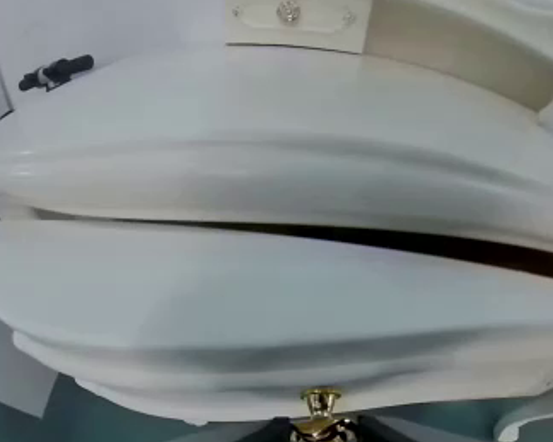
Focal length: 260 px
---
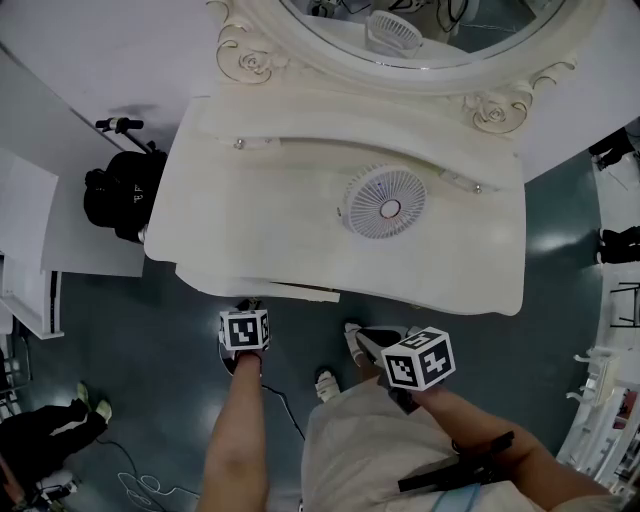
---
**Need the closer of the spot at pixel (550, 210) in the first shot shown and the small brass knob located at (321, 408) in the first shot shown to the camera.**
The spot at pixel (550, 210) in the first shot shown

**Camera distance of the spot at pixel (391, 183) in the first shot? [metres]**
~0.074 m

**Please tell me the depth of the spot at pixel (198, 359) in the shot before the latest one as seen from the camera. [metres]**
~0.098 m

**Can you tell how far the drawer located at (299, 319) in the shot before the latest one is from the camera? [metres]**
~0.093 m

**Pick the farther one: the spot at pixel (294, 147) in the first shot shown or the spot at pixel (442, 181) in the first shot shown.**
The spot at pixel (294, 147) in the first shot shown

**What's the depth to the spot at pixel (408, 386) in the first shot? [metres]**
~0.090 m

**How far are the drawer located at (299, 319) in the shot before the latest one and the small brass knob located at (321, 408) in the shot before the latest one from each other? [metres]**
~0.046 m

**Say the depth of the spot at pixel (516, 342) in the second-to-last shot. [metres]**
~0.076 m

